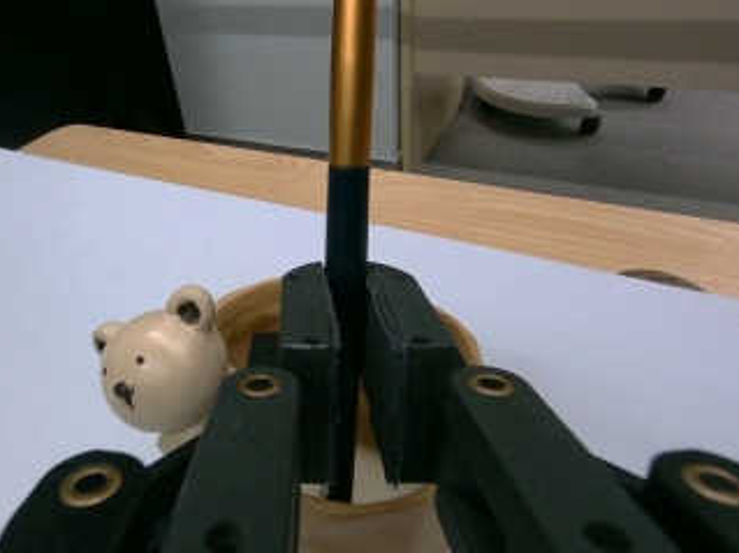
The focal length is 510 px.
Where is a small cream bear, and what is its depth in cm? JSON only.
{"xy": [163, 352], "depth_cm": 9.7}
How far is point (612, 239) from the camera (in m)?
0.289
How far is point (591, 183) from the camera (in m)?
1.371
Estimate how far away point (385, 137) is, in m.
1.422
